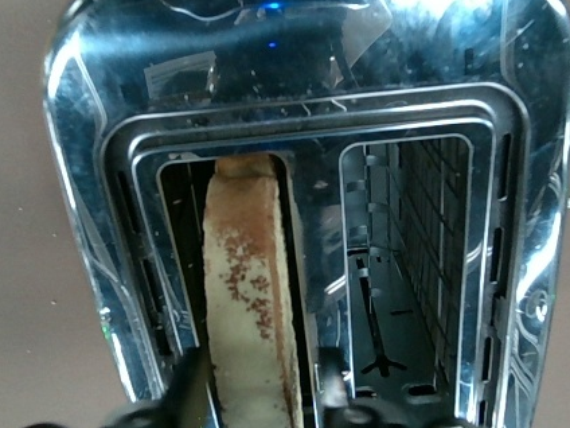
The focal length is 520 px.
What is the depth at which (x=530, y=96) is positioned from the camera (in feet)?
0.45

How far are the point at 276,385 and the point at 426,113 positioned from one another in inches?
3.34

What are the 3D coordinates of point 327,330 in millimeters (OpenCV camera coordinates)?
(15, 40, 182)

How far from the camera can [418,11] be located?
0.13m

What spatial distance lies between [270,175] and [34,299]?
0.32 m

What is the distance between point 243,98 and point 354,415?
83 millimetres

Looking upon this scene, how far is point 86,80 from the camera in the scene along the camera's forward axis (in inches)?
5.38

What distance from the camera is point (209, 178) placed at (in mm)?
159

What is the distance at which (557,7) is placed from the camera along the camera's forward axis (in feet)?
0.42

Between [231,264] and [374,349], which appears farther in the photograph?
[374,349]

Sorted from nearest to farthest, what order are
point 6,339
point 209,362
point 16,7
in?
1. point 209,362
2. point 16,7
3. point 6,339

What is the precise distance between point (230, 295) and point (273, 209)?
0.03 meters

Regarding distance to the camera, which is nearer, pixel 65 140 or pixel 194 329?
pixel 65 140

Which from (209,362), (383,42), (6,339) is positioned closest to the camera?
(383,42)

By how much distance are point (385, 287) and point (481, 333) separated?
0.13m

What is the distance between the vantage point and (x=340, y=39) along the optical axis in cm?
13.1

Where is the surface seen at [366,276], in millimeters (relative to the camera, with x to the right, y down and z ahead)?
(50, 38, 323)

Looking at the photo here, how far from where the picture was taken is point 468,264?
0.17 m

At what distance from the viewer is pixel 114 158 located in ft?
0.48

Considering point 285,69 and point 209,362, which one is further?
point 209,362

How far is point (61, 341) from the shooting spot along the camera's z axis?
1.382 ft

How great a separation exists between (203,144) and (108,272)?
5.6 cm

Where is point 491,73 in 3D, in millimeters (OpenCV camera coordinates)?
(55, -37, 135)
